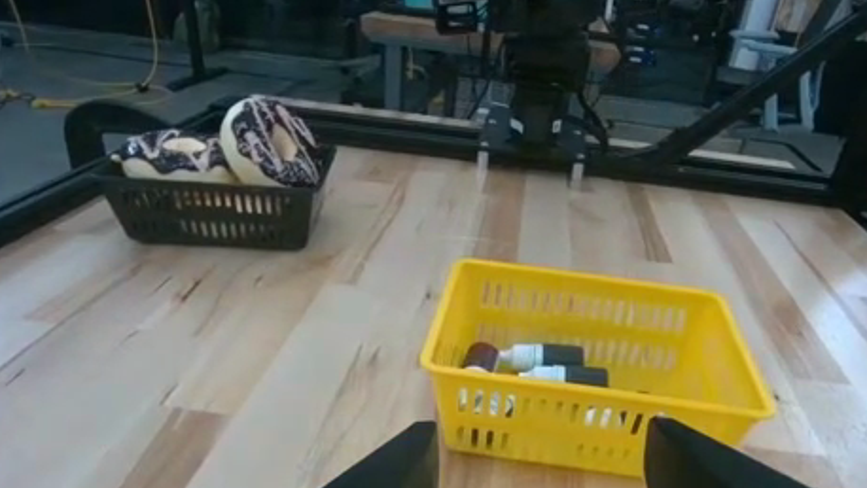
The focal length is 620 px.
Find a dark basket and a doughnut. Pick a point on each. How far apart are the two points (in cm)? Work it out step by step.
Dark basket: at (184, 214), depth ≈ 44.6 cm
Doughnut: at (269, 144), depth ≈ 45.5 cm
Difference across the image ≈ 8.0 cm
Depth difference = 45.5 - 44.6 = 0.9 cm
Distance = sqrt(difference across the image^2 + depth difference^2) = sqrt(8.0^2 + 0.9^2) = 8.1 cm
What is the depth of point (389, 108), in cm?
206.1
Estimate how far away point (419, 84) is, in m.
2.247
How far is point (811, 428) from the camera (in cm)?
34.9
